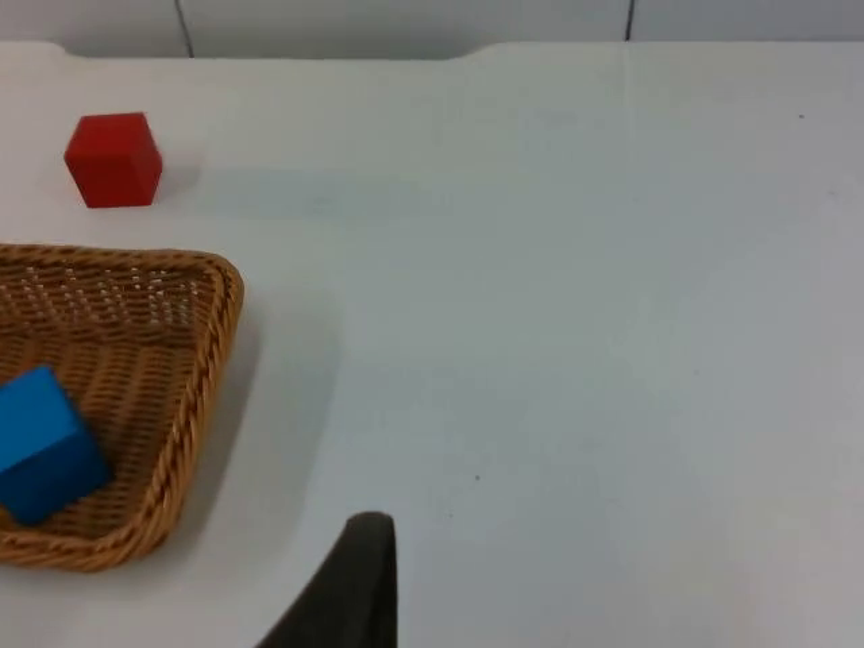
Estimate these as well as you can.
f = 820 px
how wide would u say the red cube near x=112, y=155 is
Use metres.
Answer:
approximately 0.068 m
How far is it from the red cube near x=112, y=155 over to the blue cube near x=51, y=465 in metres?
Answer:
approximately 0.260 m
